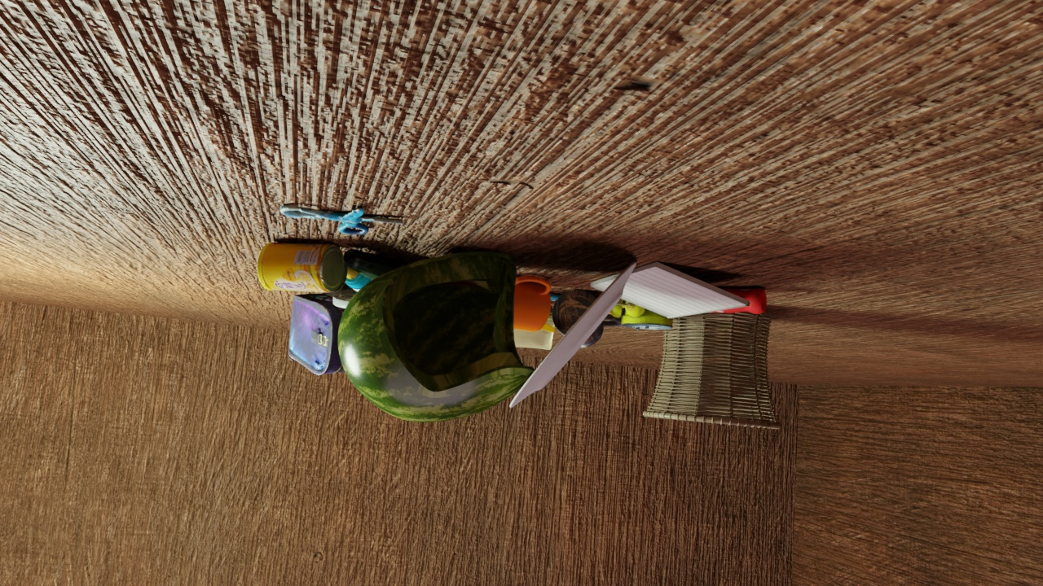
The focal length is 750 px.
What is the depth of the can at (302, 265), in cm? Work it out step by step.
Edges: (257, 267), (346, 267)
Actual span parallel to the image plane ≈ 12.2 cm
Span in the image = 346 − 257 = 89 px
Depth = focal length × actual span / span in the image = 750 × 12.2 / 89 = 102.8 cm
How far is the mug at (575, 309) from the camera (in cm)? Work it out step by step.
Edges: (562, 291), (599, 339)
Actual span parallel to the image plane ≈ 10.1 cm
Span in the image = √((599 − 562)² + (339 − 291)²) = 61 px
Depth = focal length × actual span / span in the image = 750 × 10.1 / 61 = 124.2 cm
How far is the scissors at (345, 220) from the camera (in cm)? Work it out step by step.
Edges: (282, 214), (403, 219)
Actual span parallel to the image plane ≈ 13.5 cm
Span in the image = √((403 − 282)² + (219 − 214)²) = 121 px
Depth = focal length × actual span / span in the image = 750 × 13.5 / 121 = 83.7 cm
